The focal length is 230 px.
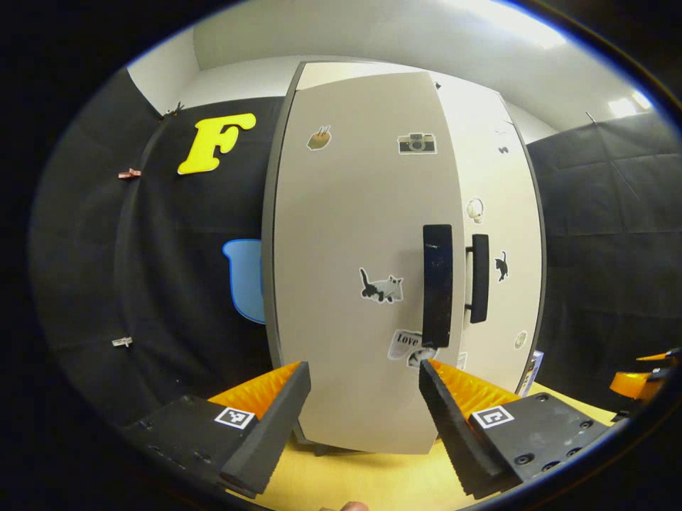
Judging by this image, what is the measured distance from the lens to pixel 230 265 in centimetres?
66.8

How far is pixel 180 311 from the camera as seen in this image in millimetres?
621

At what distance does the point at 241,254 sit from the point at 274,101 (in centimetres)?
74.5

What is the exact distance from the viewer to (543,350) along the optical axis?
0.463 metres

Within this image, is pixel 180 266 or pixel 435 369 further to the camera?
pixel 180 266

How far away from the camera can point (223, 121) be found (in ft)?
2.273

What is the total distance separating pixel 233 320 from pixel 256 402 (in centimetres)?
66.6

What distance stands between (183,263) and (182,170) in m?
0.402

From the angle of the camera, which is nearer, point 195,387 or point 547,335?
point 547,335

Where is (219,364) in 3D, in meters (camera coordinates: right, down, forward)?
(-0.437, 0.428, 0.630)

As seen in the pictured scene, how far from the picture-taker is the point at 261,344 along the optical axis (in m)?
0.662

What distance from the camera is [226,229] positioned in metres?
0.673

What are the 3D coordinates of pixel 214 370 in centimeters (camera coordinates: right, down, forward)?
(-46.8, 46.0, 62.3)

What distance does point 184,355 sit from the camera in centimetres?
60.5

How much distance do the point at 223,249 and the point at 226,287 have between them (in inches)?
5.48

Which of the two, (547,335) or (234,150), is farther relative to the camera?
(234,150)

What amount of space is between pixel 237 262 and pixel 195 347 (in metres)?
0.392

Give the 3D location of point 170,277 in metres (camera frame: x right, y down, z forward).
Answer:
(-0.600, 0.082, 0.624)

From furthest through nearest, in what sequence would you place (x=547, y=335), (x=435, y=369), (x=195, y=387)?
1. (x=195, y=387)
2. (x=547, y=335)
3. (x=435, y=369)

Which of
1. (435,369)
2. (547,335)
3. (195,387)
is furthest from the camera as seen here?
(195,387)

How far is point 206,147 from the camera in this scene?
67.6 centimetres

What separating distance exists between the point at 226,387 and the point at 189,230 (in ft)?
2.138

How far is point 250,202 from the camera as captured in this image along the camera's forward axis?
69.3cm
